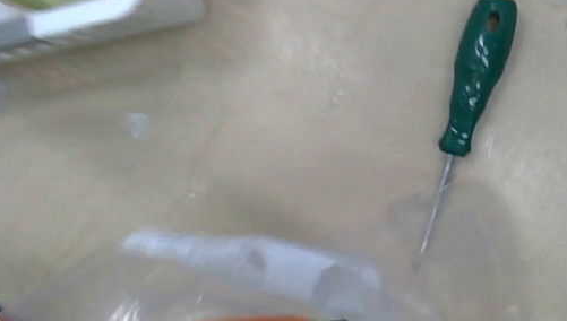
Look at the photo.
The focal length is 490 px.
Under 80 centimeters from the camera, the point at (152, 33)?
Yes.

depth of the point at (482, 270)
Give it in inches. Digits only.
11.0

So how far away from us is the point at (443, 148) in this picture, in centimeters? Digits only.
27.1

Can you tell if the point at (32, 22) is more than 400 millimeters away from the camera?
No.

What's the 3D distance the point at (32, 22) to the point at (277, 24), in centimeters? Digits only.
12.8

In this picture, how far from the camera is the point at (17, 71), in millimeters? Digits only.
373

